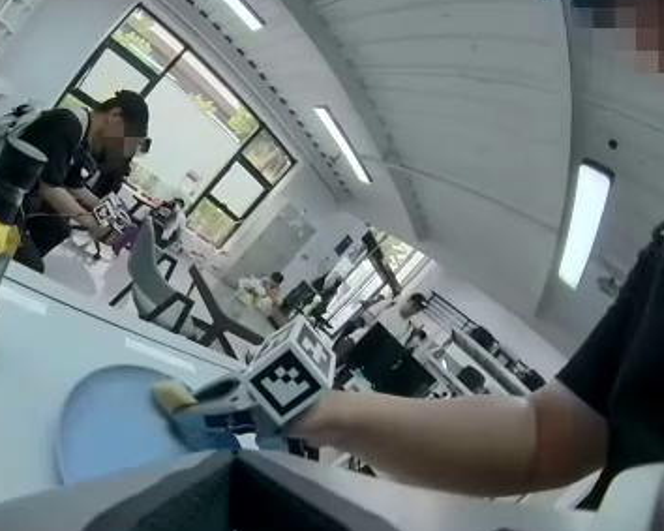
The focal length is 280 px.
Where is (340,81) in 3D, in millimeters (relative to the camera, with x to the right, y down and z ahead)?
(171, -1749, 2636)

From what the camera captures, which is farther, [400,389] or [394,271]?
[394,271]

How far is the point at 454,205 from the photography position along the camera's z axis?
11.292 feet

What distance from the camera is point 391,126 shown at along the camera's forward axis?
3.114 metres

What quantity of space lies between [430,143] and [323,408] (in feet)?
10.349

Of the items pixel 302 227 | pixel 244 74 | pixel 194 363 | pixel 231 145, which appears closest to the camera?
pixel 194 363

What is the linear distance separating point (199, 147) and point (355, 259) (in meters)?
2.988

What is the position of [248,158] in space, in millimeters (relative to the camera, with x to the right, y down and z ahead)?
(-1214, -1712, 4276)

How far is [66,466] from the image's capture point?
126 millimetres

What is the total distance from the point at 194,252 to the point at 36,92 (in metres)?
3.110

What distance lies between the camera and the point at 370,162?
12.804 ft

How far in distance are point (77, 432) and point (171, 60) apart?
15.073ft

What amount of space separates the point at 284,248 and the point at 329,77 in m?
2.570

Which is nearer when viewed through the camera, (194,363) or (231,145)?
(194,363)

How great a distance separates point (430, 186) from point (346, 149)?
3.513 ft

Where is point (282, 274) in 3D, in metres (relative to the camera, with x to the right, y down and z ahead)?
(-0.792, 0.144, 4.611)

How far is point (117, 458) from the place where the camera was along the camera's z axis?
0.181 metres

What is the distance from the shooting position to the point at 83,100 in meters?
2.586

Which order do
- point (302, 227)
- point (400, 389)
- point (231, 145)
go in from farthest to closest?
point (302, 227) > point (231, 145) > point (400, 389)

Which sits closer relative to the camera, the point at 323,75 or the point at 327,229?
the point at 323,75

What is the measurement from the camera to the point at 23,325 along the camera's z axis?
0.640 ft

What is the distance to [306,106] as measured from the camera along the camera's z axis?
375.3 cm

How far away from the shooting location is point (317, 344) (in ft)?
0.980
